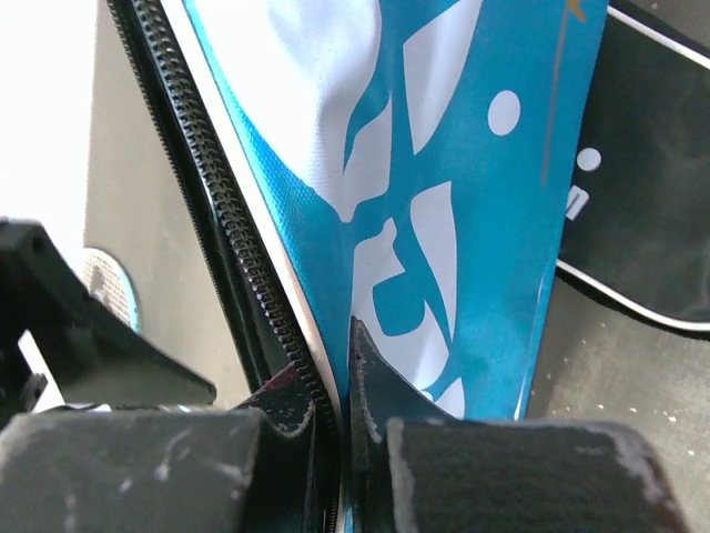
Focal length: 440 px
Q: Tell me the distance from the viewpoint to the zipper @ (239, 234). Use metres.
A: 0.093 m.
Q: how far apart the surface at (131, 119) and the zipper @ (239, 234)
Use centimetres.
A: 54.9 cm.
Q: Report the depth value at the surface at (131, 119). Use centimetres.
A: 54.3 cm.
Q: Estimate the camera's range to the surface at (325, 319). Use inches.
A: 4.1 in.
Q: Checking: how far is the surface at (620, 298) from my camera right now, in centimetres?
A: 21.2 cm.
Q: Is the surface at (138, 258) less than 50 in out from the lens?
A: Yes.
